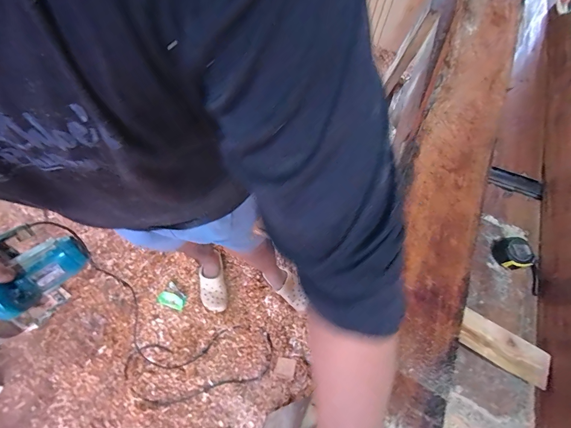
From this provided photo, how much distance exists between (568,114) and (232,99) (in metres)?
0.92

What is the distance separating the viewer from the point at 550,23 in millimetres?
901

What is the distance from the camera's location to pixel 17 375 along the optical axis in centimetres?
112.3

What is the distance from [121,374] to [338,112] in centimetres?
138.2

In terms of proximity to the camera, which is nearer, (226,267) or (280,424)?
(280,424)

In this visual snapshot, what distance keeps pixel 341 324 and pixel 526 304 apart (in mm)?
602

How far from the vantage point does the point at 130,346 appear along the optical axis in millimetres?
1168

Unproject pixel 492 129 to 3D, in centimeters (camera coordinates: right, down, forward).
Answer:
(46.7, -19.1, 64.9)

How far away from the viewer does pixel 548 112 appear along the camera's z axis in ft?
2.45

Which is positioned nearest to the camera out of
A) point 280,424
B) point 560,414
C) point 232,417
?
point 560,414

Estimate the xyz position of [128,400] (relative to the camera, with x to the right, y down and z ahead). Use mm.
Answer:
(-604, 715, 1106)

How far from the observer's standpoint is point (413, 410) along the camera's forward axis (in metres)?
0.42

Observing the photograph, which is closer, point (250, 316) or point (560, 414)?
point (560, 414)

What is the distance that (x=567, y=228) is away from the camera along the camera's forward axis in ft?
2.01

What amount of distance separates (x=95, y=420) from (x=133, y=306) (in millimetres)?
411

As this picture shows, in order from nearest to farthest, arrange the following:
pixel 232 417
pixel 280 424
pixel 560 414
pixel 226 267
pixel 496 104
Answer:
pixel 560 414 < pixel 496 104 < pixel 280 424 < pixel 232 417 < pixel 226 267

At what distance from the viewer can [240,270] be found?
1306mm

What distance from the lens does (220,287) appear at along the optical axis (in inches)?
48.85

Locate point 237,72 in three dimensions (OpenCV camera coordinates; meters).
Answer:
(-0.023, -0.068, 0.138)

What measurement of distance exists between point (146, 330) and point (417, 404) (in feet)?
3.66

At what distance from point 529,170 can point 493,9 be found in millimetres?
483

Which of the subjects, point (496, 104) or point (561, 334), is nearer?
point (561, 334)

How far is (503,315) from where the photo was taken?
588 millimetres
